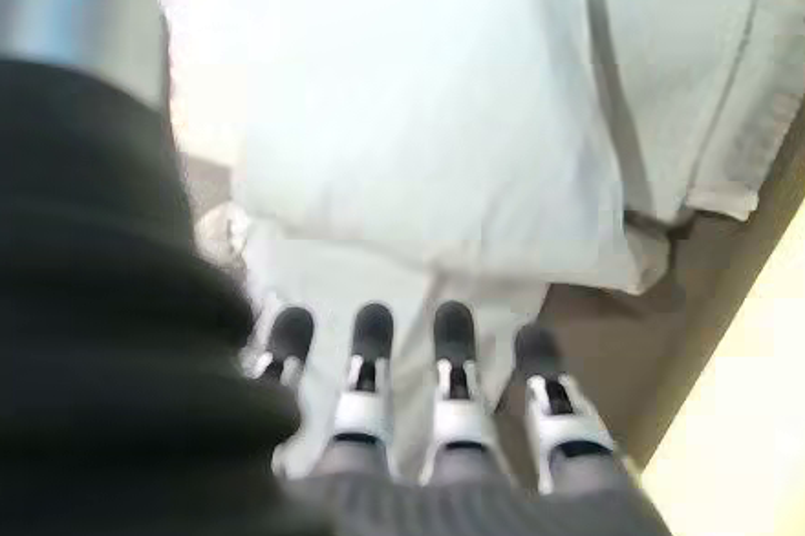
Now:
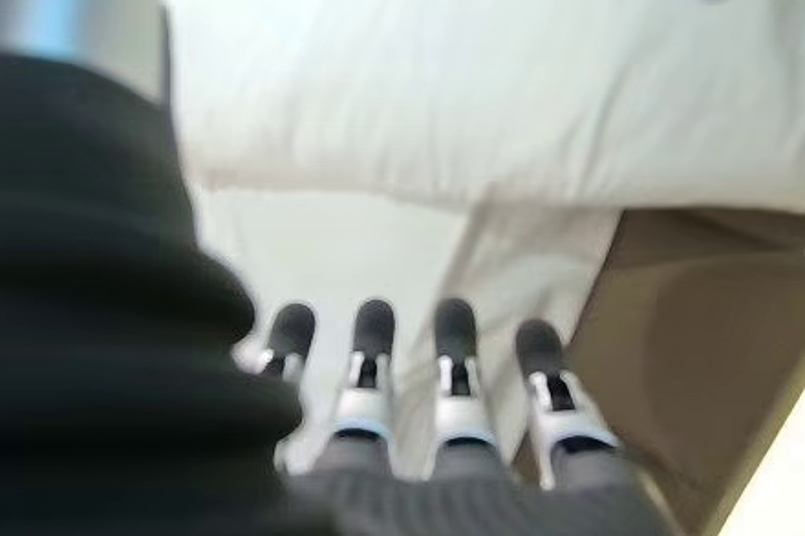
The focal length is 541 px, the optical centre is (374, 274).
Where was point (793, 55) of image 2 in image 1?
[590, 194]
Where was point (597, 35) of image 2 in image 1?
[480, 172]
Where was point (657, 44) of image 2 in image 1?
[511, 182]
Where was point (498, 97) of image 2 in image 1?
[428, 204]
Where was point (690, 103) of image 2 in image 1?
[529, 219]
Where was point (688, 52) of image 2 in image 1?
[528, 188]
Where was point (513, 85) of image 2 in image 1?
[436, 197]
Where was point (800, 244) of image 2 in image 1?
[653, 316]
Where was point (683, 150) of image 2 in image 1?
[524, 249]
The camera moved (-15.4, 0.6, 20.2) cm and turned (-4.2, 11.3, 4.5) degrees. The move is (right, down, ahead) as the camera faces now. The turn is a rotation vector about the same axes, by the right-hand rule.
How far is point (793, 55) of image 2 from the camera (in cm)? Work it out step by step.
Match in image 1: (590, 194)
Lens distortion: small
Corrected for the turn = (590, 194) rotated by (4.2, -11.3, -4.5) degrees = (468, 146)
Shift in x = 468 - 793 = -325 px
Pixels from centre = 468 - 374 = 94 px
Depth = (focal length * move right - pixels from centre * move ahead) / shift = (541 * (-15.4) - 94 * 20.2) / (-325) = (-8331.4 - 1898.8) / (-325) = -10230.2 / (-325) = 31.5 cm
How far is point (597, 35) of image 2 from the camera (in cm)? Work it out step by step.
Match in image 1: (480, 172)
Lens distortion: small
Corrected for the turn = (480, 172) rotated by (4.2, -11.3, -4.5) degrees = (363, 128)
Shift in x = 363 - 597 = -234 px
Pixels from centre = 363 - 374 = -11 px
Depth = (focal length * move right - pixels from centre * move ahead) / shift = (541 * (-15.4) - (-11) * 20.2) / (-234) = (-8331.4 - (-222.2)) / (-234) = -8109.2 / (-234) = 34.7 cm
